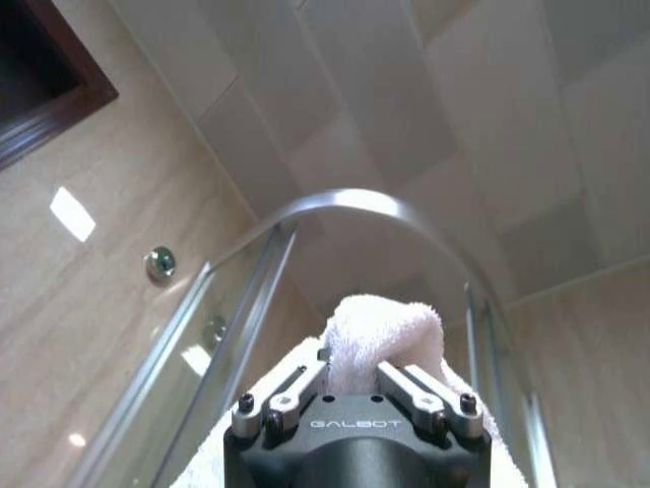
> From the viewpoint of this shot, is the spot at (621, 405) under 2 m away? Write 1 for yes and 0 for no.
1
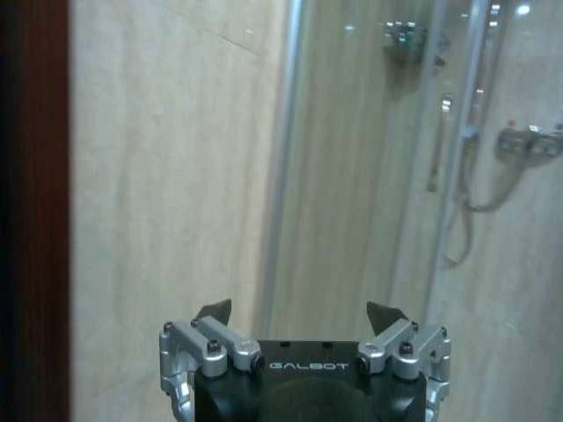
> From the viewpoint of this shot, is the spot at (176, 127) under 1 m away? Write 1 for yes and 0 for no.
1
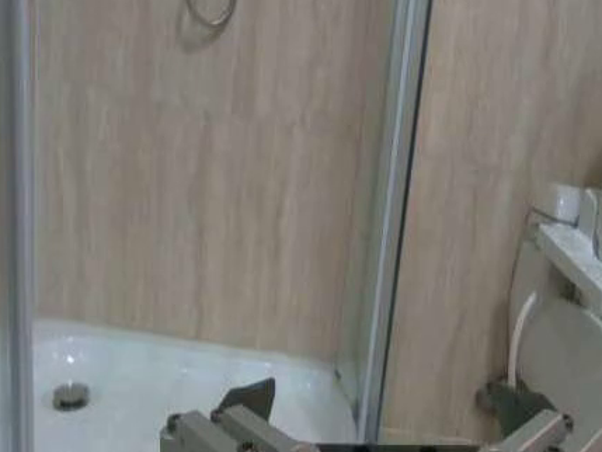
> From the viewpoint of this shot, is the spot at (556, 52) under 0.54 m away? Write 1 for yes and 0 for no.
0
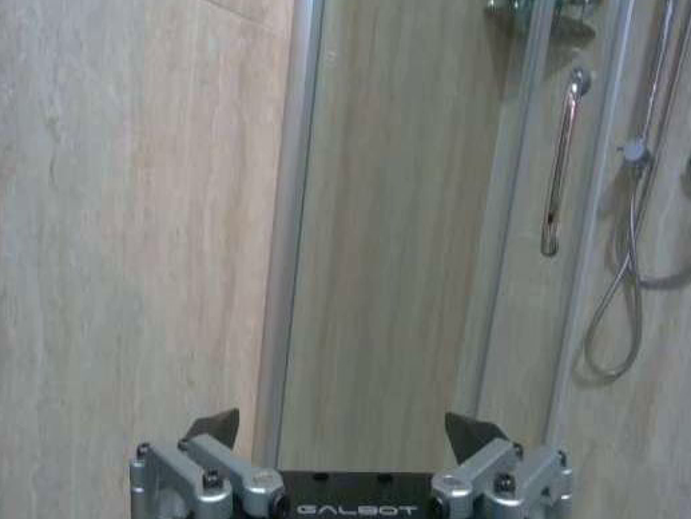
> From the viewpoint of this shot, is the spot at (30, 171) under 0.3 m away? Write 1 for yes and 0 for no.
0
